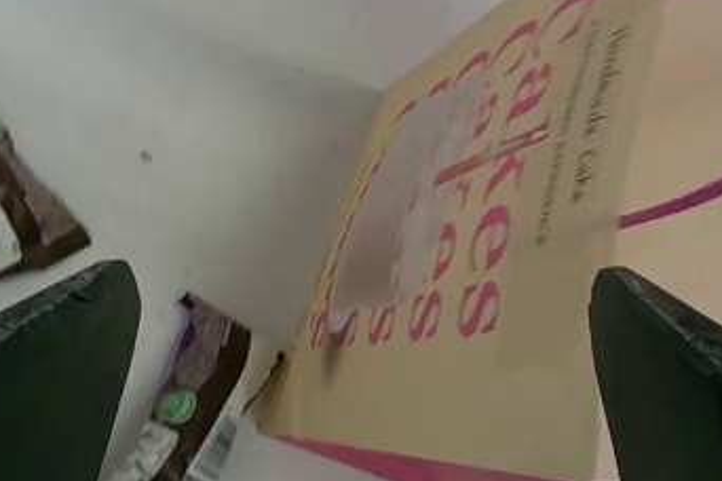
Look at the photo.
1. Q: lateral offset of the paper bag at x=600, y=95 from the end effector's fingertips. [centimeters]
7.1 right
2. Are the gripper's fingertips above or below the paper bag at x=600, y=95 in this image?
below
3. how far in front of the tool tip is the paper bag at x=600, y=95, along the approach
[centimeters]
10.6
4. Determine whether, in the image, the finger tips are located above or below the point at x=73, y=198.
below
